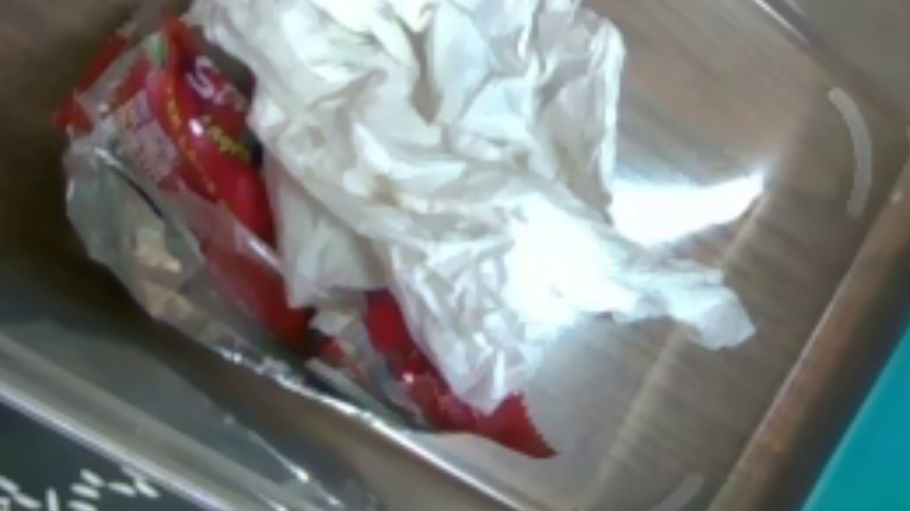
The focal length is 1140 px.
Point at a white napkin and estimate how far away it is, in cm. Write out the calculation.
Location: (432, 57)
Edges: (271, 168), (616, 33)
Size in the image = sqrt((616 - 271)^2 + (168 - 33)^2) = 370 px
Physical size: about 8.7 cm
Distance = focal length * physical size / size in the image = 1140 * 8.7 / 370 = 26.8 cm
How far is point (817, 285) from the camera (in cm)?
35.0
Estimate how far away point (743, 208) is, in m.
0.339
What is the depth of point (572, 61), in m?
0.273
